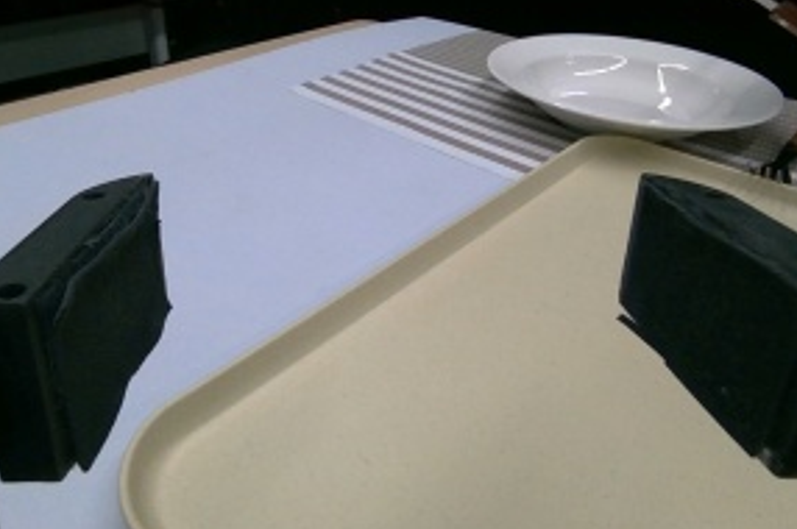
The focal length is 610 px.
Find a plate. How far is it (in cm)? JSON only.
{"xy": [633, 84], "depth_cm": 51.7}
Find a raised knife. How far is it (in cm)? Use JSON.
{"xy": [778, 6], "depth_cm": 37.4}
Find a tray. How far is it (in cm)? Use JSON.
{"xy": [486, 335], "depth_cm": 26.2}
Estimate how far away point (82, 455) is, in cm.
7.5
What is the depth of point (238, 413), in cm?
22.2
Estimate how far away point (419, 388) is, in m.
0.235
